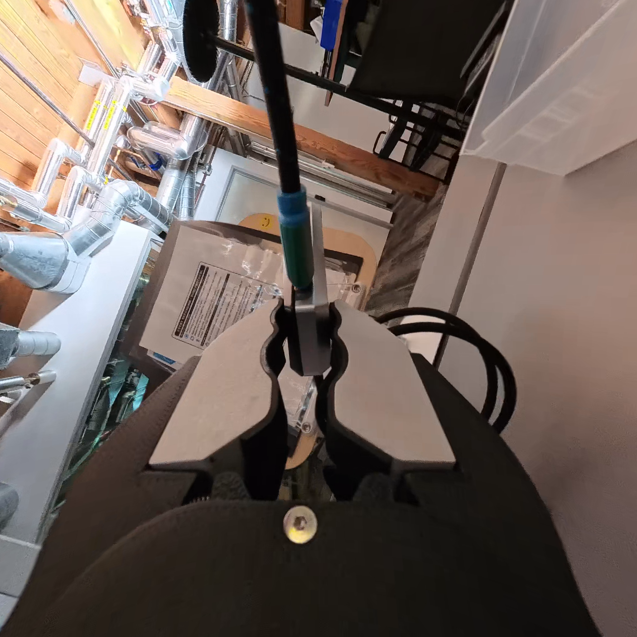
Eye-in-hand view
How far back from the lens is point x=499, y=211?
38.3 cm.
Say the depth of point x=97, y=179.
234.9 cm.
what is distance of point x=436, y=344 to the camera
40.5 cm.
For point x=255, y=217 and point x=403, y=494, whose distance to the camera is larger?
Point x=255, y=217.
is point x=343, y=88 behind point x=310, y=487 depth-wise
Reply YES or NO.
NO.
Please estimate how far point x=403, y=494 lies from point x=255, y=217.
45.3 cm.
